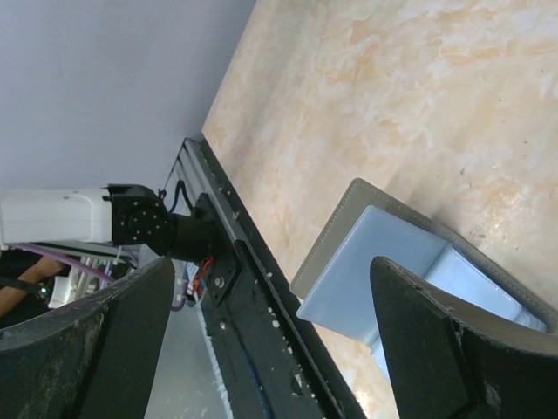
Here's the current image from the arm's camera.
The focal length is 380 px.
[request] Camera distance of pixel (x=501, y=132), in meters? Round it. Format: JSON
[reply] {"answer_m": 0.23}
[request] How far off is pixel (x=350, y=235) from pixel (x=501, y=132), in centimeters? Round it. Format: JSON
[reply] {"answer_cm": 12}
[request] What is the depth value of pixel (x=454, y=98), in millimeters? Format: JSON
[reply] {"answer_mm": 268}
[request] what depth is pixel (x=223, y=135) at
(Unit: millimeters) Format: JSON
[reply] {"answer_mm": 616}
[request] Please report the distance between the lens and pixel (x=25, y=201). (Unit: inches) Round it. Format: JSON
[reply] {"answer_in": 16}
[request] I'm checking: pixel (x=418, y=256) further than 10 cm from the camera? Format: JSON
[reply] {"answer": true}
